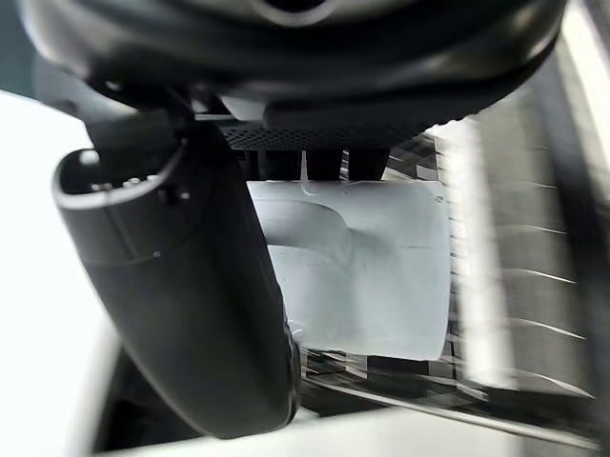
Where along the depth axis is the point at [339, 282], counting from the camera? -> 4 inches
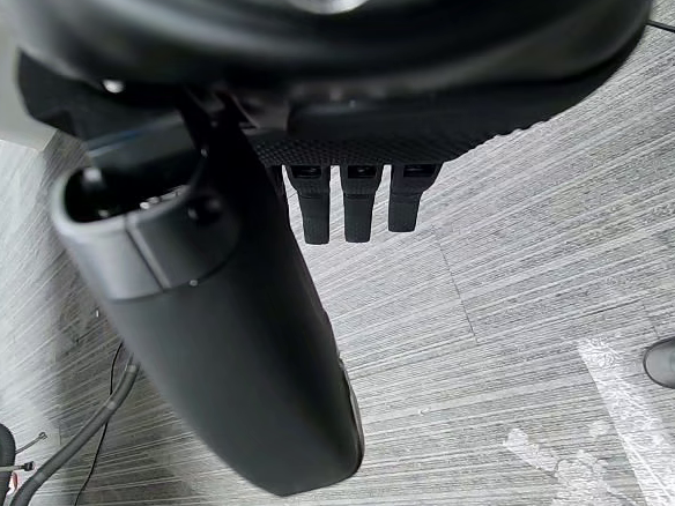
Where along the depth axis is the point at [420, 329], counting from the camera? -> 26 inches
